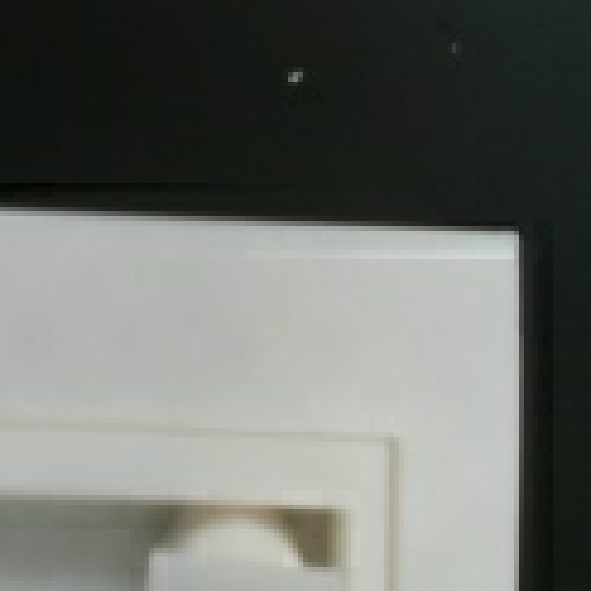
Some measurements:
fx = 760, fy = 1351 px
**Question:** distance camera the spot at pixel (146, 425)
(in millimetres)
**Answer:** 125 mm

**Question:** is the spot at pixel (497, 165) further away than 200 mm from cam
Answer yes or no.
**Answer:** no

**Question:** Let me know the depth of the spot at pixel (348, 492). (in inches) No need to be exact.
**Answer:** 5 in

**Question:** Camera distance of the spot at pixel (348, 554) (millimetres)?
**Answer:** 130 mm

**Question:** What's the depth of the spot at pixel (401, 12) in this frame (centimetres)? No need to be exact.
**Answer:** 16 cm

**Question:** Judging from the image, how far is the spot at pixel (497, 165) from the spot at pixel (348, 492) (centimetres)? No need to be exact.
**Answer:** 6 cm

